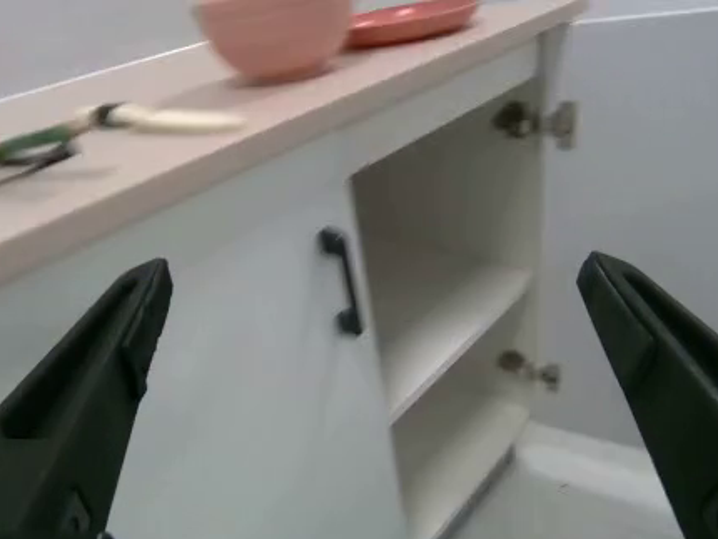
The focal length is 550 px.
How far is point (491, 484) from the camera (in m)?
1.006
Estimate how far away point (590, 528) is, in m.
0.916
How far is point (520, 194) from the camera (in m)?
0.787
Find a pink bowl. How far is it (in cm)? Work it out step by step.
Location: (278, 39)
Endpoints: (211, 40), (344, 40)
Apparent size = 344 - 211 = 133 px
Physical size ≈ 12.1 cm
Distance from the camera = focal length × physical size / apparent size = 550 × 12.1 / 133 = 50.0 cm
